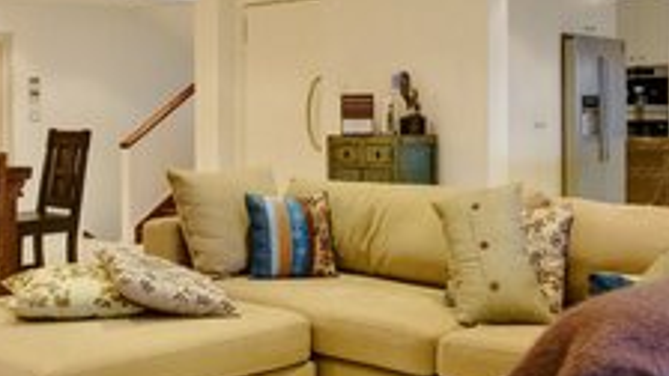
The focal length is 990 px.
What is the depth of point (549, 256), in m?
3.386
